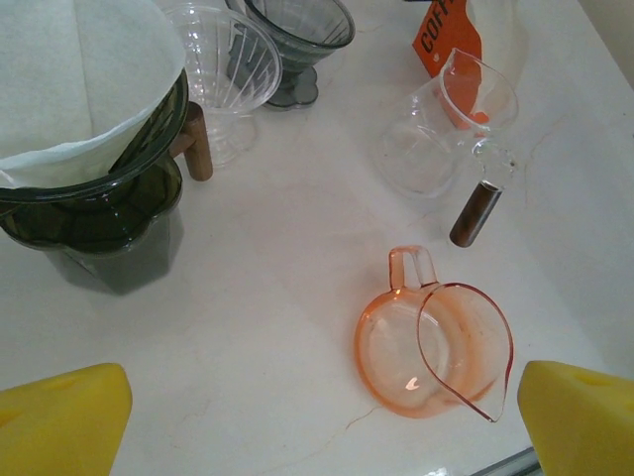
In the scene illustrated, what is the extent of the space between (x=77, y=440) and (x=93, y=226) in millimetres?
151

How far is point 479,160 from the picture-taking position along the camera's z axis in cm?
32.2

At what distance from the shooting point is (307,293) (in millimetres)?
329

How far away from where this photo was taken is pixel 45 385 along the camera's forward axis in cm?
7.9

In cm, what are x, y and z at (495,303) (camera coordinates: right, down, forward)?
(17.2, 6.4, 37.4)

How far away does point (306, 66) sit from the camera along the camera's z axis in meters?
0.36

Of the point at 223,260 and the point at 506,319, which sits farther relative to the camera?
the point at 506,319

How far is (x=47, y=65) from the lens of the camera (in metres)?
0.17

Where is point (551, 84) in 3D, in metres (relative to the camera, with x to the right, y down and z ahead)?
(0.331, -0.216, 0.545)

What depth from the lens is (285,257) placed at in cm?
33.5

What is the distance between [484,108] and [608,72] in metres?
0.42

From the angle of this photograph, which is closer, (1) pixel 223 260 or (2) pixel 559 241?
(1) pixel 223 260

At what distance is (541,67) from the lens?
21.79 inches

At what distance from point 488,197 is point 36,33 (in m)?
0.31

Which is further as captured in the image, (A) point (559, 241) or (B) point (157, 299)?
(A) point (559, 241)

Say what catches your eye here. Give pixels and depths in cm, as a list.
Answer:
- dark dripper (93,213): 20.4 cm

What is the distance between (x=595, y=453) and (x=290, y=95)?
1.209 ft

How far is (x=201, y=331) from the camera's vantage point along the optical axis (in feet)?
0.96
